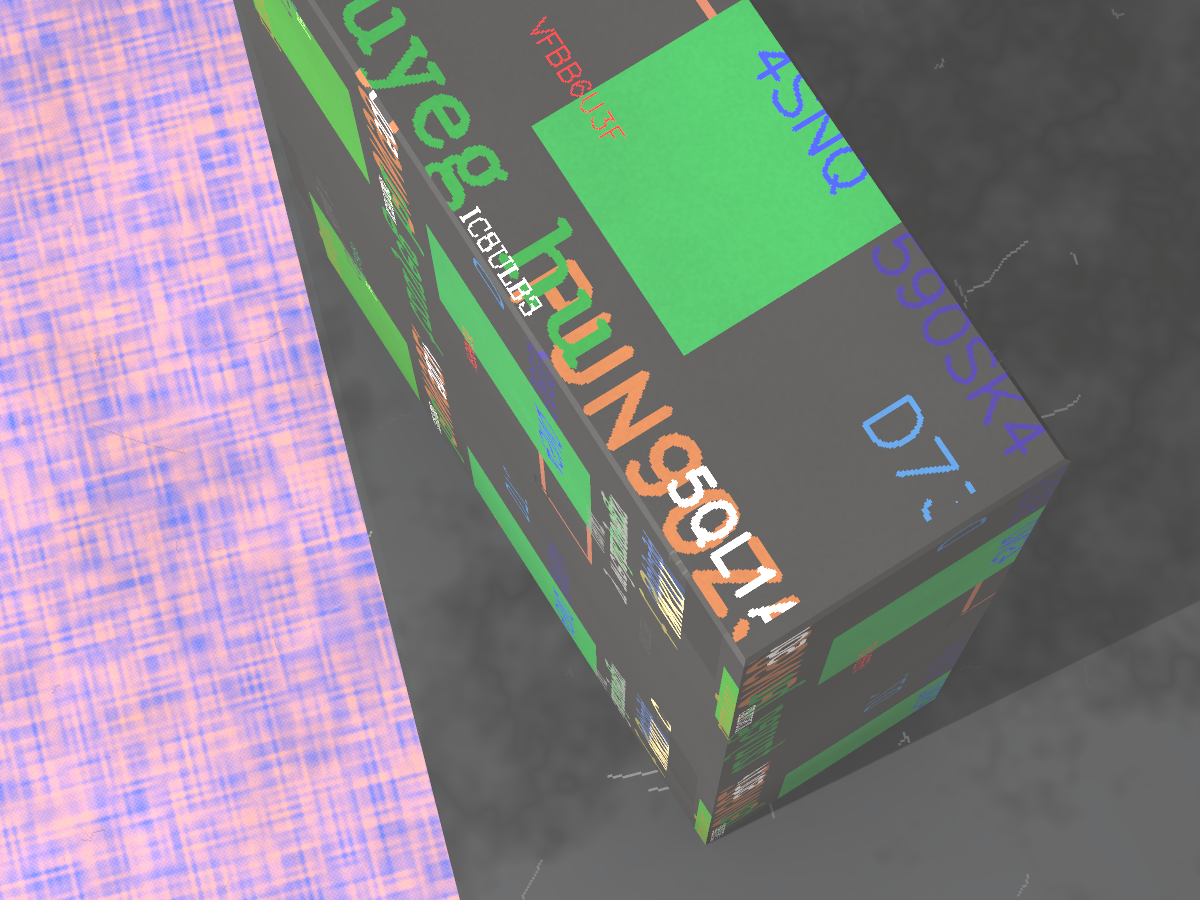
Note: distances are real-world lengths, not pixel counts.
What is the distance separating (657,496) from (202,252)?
901mm

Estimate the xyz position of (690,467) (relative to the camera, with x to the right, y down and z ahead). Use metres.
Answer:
(0.013, 0.003, 0.475)

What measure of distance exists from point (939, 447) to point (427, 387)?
20.7cm

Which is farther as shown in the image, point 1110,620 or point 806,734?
point 1110,620

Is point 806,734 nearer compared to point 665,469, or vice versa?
point 665,469

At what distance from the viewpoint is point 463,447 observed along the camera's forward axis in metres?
0.666

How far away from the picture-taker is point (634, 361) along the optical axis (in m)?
0.479

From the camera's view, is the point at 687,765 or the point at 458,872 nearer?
the point at 687,765

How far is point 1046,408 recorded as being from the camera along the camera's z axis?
69.5 cm

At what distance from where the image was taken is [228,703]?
130.8cm

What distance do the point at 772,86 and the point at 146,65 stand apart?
3.010 feet

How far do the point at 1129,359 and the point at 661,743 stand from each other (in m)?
0.141

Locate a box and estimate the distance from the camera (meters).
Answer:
(671, 357), 0.479 meters

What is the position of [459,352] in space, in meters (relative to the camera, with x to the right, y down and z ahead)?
(-0.025, -0.017, 0.574)

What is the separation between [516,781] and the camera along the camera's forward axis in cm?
67.7

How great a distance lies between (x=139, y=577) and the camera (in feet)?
4.333

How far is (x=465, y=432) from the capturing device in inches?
25.38

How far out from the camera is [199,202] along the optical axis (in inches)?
53.50
